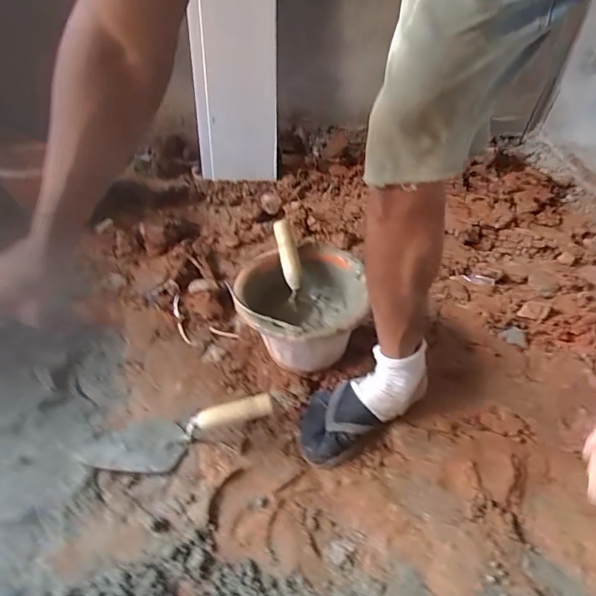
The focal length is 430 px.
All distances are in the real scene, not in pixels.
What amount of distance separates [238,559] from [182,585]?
0.242 ft

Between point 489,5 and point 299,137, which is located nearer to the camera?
point 489,5

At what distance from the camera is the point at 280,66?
1.208 meters

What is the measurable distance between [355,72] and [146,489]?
4.413ft

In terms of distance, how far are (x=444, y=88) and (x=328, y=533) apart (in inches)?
23.17

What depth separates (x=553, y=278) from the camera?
109.6 centimetres

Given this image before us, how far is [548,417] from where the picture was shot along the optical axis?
0.778m

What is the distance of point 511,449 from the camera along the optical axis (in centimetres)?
71.2

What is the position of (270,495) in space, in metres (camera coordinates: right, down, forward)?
(-0.040, 0.291, 0.634)

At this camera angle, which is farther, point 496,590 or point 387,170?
point 496,590

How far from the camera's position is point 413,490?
0.676 metres

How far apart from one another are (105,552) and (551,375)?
82.6cm

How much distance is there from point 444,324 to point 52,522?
794mm

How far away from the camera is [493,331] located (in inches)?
36.98

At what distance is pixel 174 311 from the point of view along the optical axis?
0.915 metres

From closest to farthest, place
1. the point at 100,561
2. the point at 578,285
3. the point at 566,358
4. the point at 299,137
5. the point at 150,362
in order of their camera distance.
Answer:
the point at 100,561, the point at 150,362, the point at 566,358, the point at 578,285, the point at 299,137

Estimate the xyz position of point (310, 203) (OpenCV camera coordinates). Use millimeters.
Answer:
(37, -290, 1311)

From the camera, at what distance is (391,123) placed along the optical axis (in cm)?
46.0

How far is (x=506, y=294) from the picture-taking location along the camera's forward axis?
1.064m

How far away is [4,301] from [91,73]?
0.303m

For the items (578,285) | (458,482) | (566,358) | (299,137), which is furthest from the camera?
(299,137)

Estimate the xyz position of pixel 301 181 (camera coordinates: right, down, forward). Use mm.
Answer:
(12, -375, 1381)

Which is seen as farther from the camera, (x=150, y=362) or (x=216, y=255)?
(x=216, y=255)
